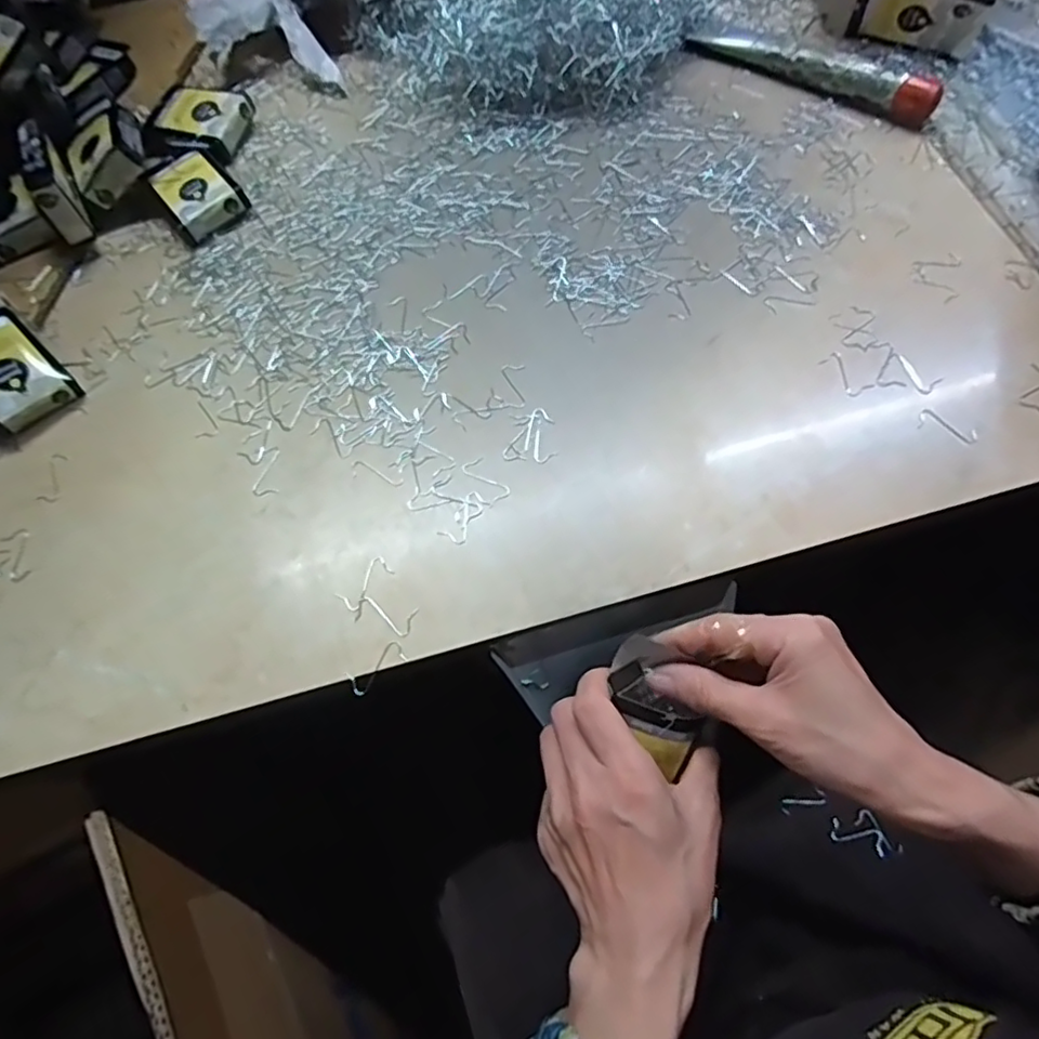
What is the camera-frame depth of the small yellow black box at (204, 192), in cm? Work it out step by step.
Opposite edges: (177, 157), (222, 229)
Real size across the view ≈ 6.6 cm
Size in pixels = sqrt((222 - 177)^2 + (229 - 157)^2) = 85 px
Focal length ≈ 650 px
Depth = focal length * real size / size in pixels = 650 * 6.6 / 85 = 50.5 cm
